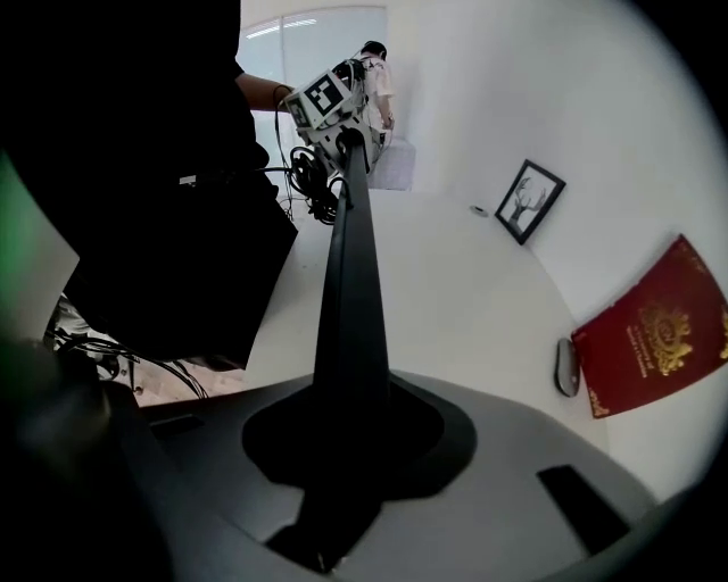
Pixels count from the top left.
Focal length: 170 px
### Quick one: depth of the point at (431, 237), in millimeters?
Somewhere near 358 millimeters.

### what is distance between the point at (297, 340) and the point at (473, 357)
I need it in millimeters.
About 230 millimeters.

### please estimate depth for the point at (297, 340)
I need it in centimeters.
The point at (297, 340) sits about 20.9 centimeters away.

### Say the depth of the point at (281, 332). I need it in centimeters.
It's 21.6 centimeters away.

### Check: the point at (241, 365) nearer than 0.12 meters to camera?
No.

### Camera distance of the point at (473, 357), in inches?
It's about 7.6 inches away.

